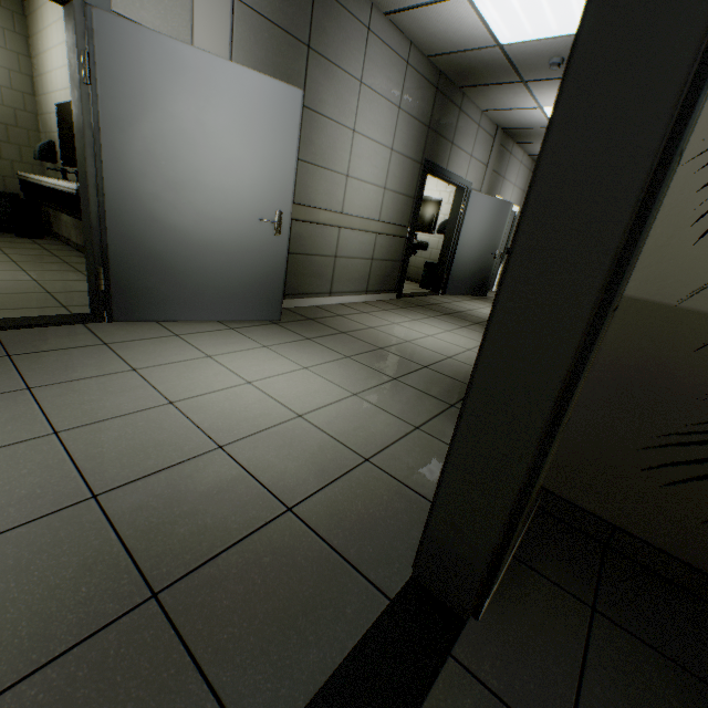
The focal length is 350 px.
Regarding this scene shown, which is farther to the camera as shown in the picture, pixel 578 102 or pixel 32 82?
pixel 32 82

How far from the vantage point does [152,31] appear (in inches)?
92.4

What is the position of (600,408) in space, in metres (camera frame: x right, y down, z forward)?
(1.00, 0.22, 1.44)

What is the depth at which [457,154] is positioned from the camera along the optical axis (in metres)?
6.11

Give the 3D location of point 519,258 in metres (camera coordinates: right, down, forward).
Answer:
(0.38, -0.22, 0.81)

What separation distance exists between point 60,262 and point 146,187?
2909 millimetres

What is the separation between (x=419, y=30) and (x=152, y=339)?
4.53m

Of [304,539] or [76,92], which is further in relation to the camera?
[76,92]

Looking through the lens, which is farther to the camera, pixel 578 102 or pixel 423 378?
pixel 423 378

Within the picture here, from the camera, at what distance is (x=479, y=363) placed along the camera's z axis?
91 cm

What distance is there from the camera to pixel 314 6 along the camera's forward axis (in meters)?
3.33

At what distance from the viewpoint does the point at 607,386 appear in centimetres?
142

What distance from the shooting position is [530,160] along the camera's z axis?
877 cm

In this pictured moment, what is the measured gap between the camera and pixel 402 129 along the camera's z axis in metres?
4.84

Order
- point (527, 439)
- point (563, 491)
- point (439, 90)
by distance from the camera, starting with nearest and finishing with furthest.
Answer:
point (527, 439) → point (563, 491) → point (439, 90)

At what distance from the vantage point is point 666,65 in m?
0.62

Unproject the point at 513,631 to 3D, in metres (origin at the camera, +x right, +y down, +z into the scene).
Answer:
(0.49, 0.86, 1.09)

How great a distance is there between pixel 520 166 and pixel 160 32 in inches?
323

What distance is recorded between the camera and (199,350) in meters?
2.69

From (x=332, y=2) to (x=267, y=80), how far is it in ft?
4.88

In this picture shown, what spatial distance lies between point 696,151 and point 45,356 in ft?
10.8

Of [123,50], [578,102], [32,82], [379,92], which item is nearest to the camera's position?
[578,102]

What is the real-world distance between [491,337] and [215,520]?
3.74 feet
